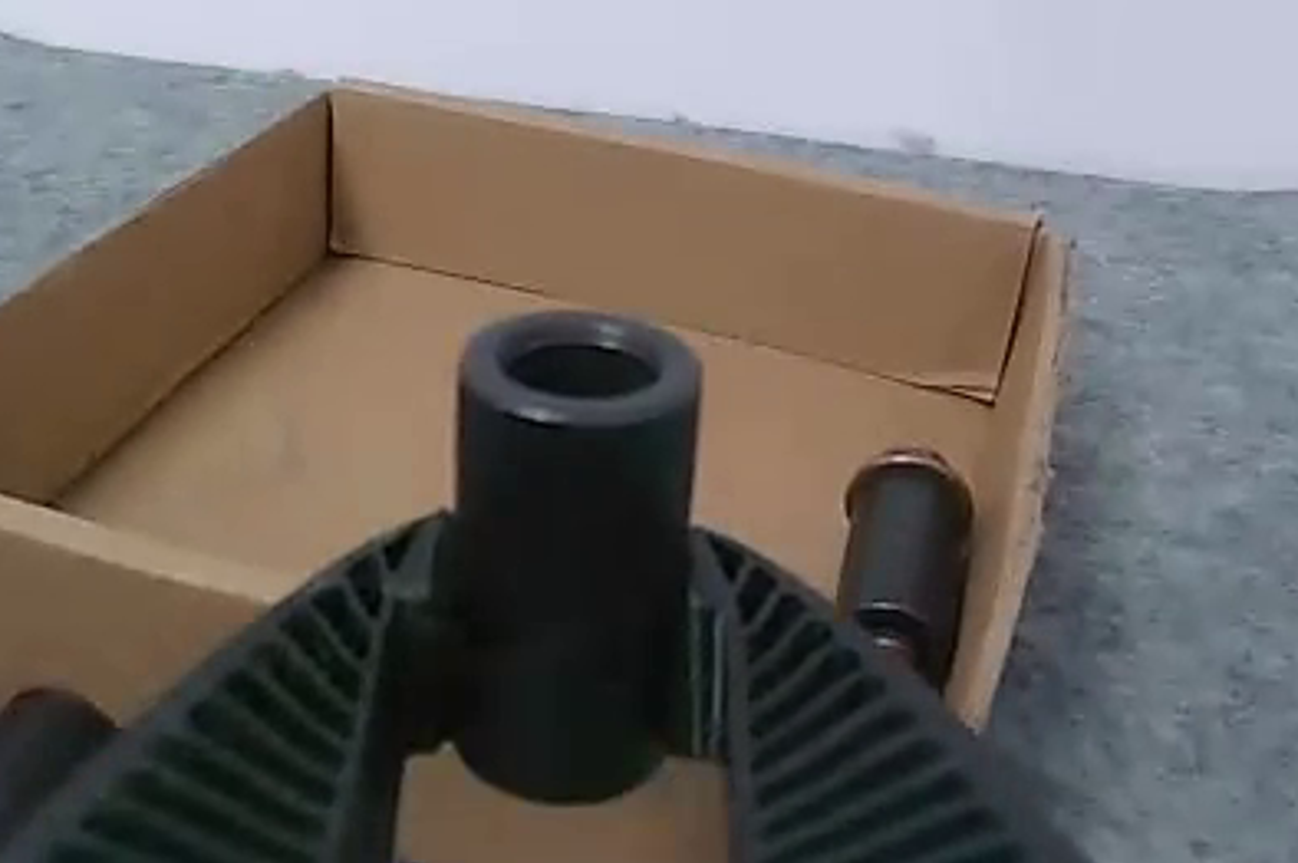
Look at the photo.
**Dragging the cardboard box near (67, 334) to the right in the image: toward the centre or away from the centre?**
Toward the centre.

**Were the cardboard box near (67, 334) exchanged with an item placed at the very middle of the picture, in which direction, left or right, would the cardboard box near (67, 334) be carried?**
Right.

